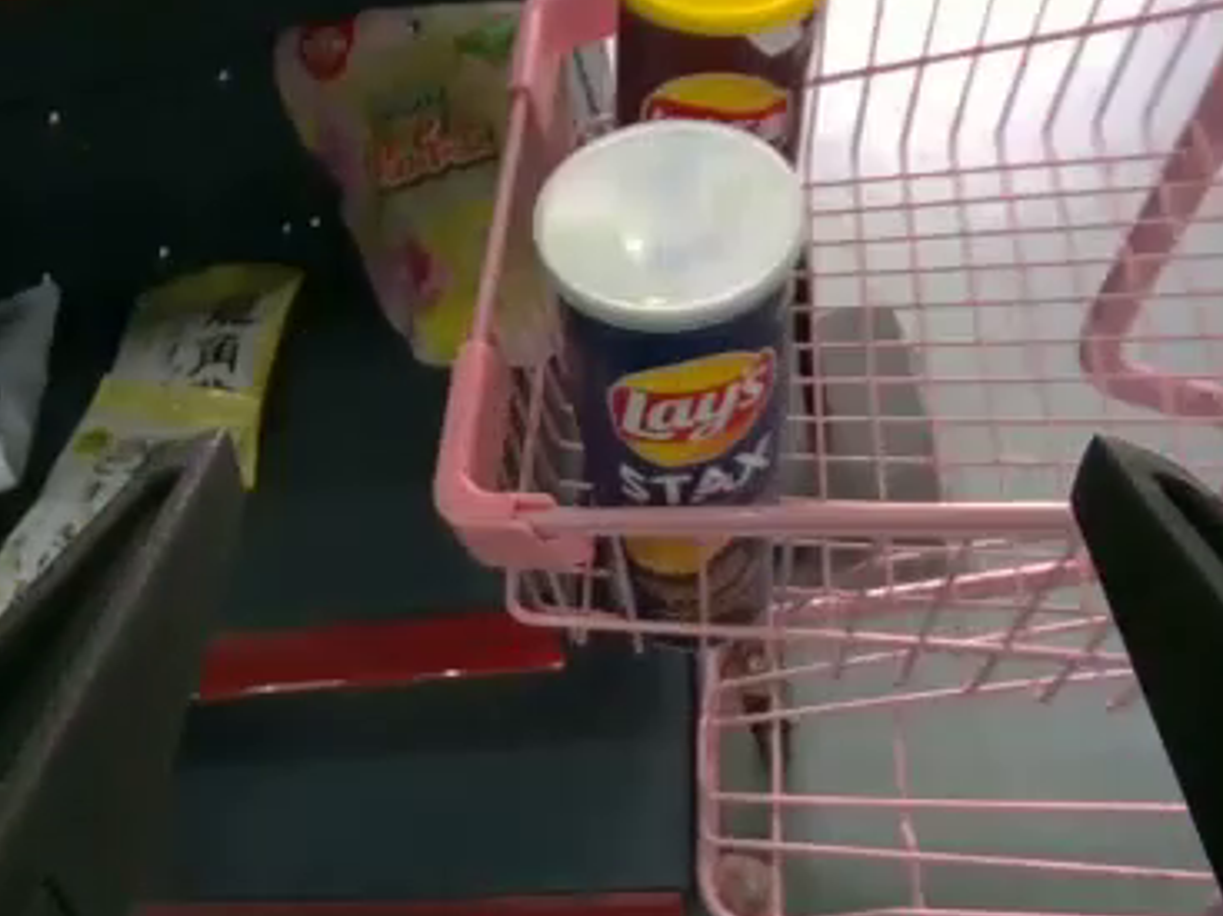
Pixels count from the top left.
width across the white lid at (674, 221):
6.8 cm
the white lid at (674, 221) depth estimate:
27.8 cm
